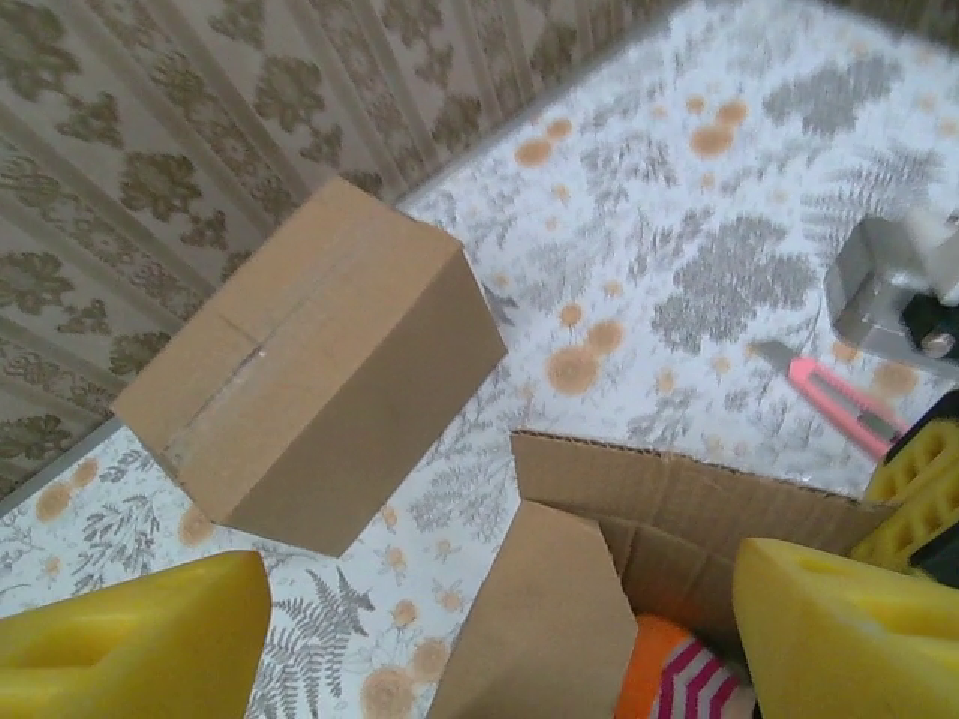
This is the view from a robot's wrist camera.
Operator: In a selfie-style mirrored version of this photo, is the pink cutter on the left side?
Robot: yes
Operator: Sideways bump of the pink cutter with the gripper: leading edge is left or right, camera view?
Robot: right
